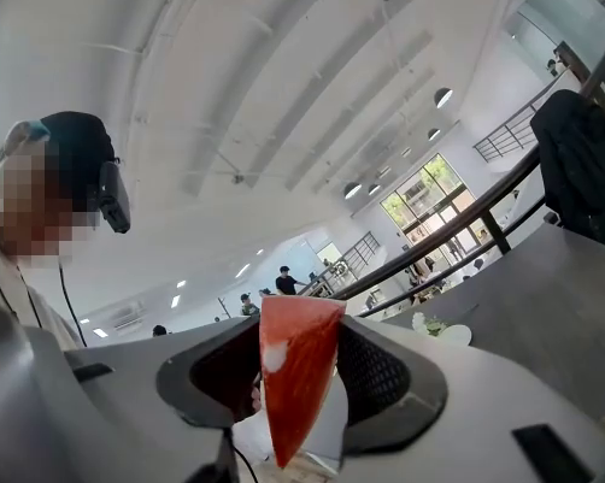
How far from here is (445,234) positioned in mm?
814

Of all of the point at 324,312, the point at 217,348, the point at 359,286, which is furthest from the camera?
the point at 359,286

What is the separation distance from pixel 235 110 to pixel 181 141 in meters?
0.872

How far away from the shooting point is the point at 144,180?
6.638ft

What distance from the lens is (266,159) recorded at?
11.845 ft

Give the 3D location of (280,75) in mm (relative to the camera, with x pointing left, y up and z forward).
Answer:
(329, 2473, 2112)

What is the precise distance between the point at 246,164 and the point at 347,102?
2.598 m

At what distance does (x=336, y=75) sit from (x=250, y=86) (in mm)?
1637

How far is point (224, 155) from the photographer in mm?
2899

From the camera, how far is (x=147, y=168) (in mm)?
1938

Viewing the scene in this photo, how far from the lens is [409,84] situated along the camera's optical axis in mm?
3249

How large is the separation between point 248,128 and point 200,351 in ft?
11.136

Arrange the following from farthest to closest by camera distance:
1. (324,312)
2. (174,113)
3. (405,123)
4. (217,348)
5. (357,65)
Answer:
1. (405,123)
2. (357,65)
3. (174,113)
4. (324,312)
5. (217,348)

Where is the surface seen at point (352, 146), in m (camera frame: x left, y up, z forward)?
(-1.450, 2.730, 4.775)

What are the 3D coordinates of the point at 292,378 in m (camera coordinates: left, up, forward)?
(0.005, -0.073, 0.085)

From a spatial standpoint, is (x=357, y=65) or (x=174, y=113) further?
(x=357, y=65)

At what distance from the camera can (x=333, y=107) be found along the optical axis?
10.697ft

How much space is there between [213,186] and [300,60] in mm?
2634

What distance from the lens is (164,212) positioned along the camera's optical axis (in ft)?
8.675

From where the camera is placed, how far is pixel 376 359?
2.93 inches

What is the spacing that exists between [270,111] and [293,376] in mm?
3465

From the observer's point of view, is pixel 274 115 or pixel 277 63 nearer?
pixel 277 63

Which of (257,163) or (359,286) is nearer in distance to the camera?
(359,286)
